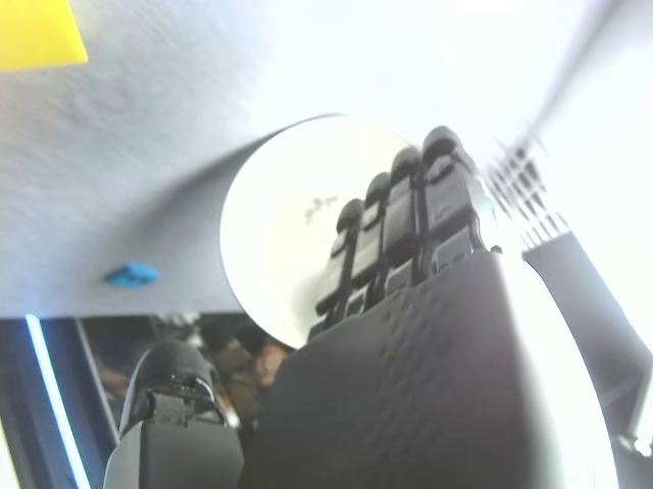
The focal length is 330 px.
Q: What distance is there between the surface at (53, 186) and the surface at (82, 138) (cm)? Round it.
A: Estimated: 4 cm.
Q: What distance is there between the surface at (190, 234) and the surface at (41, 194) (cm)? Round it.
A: Estimated: 13 cm.
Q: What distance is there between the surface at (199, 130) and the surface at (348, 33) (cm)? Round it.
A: Estimated: 10 cm.
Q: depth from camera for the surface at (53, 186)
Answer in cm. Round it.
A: That's 18 cm.
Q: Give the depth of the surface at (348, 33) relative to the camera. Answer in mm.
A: I'd estimate 188 mm.
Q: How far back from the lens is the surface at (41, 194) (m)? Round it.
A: I'd estimate 0.18 m.
